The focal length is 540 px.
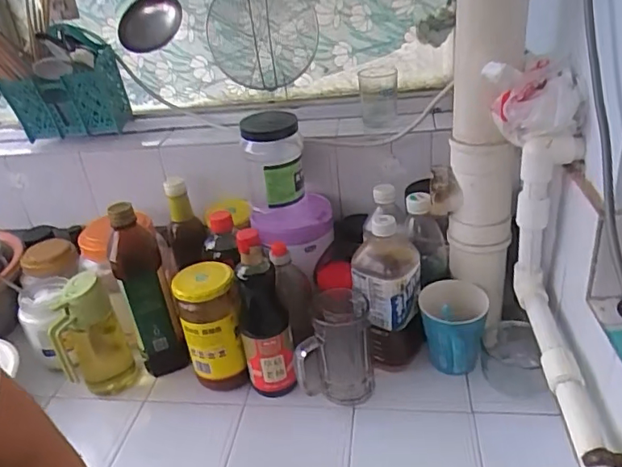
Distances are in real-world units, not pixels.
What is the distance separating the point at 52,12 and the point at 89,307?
539 millimetres

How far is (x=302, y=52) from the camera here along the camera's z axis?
882mm

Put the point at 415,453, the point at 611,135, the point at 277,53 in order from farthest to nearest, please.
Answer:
1. the point at 277,53
2. the point at 415,453
3. the point at 611,135

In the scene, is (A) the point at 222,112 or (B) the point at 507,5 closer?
(B) the point at 507,5

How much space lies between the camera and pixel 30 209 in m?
0.985

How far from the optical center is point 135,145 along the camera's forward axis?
929 millimetres

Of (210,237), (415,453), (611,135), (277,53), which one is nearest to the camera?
(611,135)

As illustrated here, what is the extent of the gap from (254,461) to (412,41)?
66.3 centimetres

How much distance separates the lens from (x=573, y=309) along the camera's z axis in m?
0.672

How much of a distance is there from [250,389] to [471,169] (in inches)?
16.40

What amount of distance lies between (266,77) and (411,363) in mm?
503

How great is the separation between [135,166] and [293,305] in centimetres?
38.3

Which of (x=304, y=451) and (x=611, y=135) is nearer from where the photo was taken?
(x=611, y=135)

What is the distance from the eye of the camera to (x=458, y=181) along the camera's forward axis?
69.2 centimetres

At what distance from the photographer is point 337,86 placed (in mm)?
883

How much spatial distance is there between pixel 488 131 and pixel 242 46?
436 mm

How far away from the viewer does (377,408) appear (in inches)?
28.37

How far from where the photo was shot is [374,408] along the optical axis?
721 mm

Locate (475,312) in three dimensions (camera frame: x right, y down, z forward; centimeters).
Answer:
(21.0, 10.0, 70.0)

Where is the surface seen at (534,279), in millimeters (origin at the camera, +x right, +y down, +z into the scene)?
(273, 56, 675)

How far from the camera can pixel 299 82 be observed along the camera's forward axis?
2.927ft

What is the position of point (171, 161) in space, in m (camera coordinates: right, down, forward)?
(-0.232, -0.120, 0.886)
